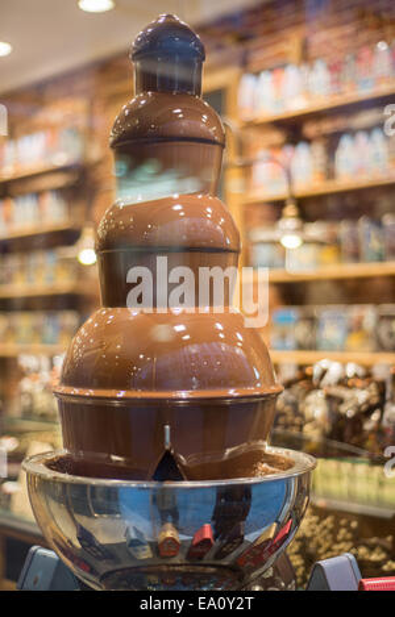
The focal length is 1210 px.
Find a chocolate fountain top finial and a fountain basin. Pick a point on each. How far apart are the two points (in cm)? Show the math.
Chocolate fountain top finial: at (167, 57), depth ≈ 189.2 cm
Fountain basin: at (169, 524), depth ≈ 165.3 cm
Difference in the image plane ≈ 68.8 cm
Depth difference = 189.2 − 165.3 = 23.9 cm
Distance = √(difference in the image plane² + depth difference²) = √(68.8² + 23.9²) = 72.8 cm
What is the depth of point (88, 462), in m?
1.782
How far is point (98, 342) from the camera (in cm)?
178.9
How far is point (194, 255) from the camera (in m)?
1.813
